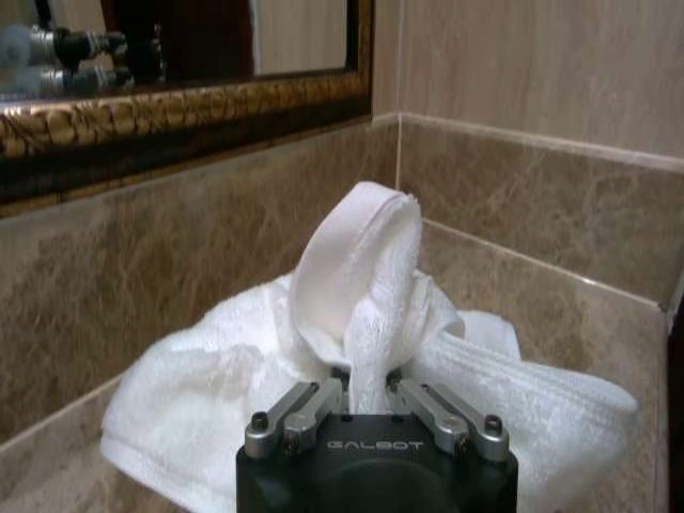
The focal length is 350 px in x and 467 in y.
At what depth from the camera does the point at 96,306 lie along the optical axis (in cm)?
28.1

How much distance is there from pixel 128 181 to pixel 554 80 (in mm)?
467

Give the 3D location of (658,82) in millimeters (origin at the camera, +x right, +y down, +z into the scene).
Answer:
(329, -141, 364)

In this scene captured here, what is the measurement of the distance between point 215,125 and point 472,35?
35.6 centimetres

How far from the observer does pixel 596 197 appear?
0.408 meters

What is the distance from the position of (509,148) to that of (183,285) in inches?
16.27

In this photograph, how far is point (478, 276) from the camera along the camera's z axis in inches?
17.60

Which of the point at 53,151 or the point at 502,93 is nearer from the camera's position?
the point at 53,151

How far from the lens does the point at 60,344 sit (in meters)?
0.268

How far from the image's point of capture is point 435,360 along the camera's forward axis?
19.3 centimetres

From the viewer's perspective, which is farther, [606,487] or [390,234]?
[606,487]

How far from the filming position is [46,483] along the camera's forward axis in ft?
0.790

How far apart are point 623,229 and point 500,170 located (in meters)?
0.147

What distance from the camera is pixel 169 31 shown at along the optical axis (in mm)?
1047

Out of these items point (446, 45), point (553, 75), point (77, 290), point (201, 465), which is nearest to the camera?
point (201, 465)

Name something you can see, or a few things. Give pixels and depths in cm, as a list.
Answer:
- towel [358, 267]: 18.6 cm

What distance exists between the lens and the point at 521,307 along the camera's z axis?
399 mm

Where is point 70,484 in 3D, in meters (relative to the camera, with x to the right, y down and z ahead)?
(-0.189, 0.114, 0.240)
